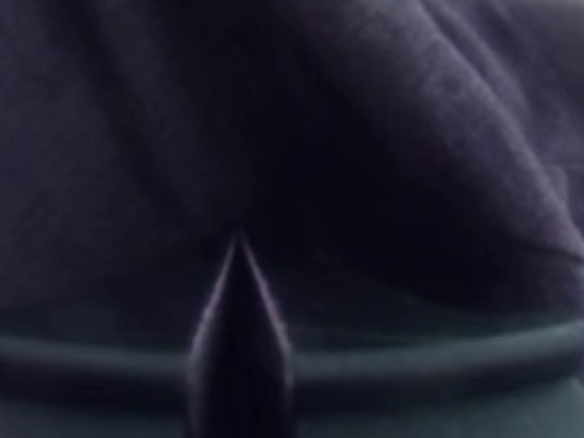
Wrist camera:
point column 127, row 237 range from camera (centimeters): 11
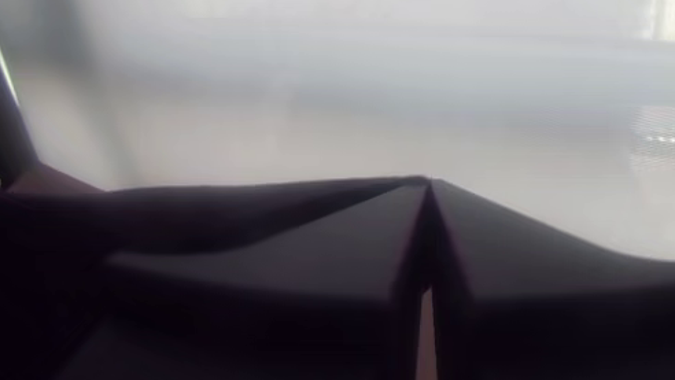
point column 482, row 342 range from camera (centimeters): 4
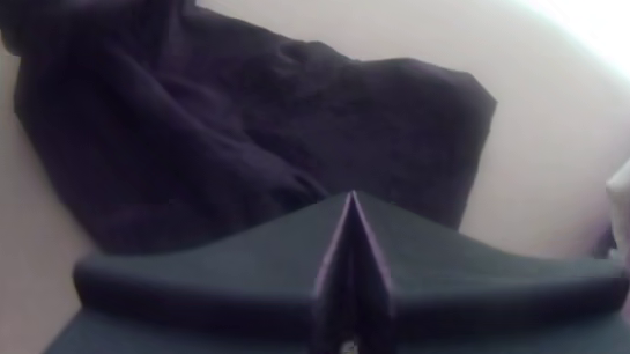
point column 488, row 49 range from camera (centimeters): 32
